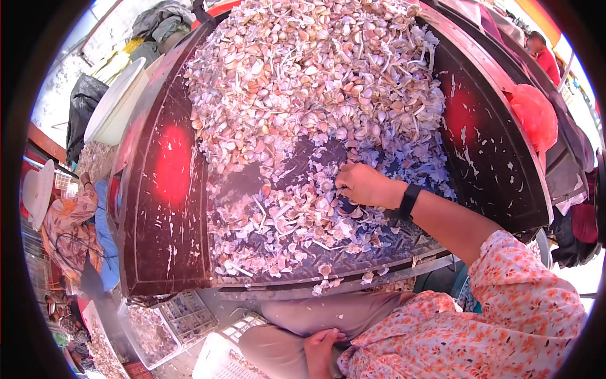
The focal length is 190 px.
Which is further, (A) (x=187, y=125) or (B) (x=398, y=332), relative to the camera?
(A) (x=187, y=125)

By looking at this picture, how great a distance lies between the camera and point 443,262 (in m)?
0.343

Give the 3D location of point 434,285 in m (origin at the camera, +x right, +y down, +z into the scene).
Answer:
(0.413, 0.299, 0.536)

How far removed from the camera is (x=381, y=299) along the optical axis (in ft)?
1.292

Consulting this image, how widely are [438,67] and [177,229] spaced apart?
643mm

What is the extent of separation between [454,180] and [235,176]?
1.738ft

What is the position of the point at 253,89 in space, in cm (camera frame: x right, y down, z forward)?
(-14.8, -26.1, 38.7)

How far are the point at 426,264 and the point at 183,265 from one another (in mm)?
505

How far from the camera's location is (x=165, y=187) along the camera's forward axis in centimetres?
29.8

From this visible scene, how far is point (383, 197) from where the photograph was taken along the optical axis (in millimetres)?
313

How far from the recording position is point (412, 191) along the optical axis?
28.7 centimetres

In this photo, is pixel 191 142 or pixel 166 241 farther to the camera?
pixel 191 142

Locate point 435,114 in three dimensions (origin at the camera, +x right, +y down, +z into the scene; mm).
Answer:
(254, -181, 328)

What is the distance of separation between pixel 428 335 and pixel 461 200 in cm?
29.5

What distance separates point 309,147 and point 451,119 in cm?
33.7

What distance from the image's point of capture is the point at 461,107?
26.6cm

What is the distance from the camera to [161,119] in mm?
288

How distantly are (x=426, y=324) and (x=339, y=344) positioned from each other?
22.5 centimetres

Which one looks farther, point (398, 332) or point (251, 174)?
point (251, 174)

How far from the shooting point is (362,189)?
33.2 centimetres

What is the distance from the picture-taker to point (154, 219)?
0.257 m
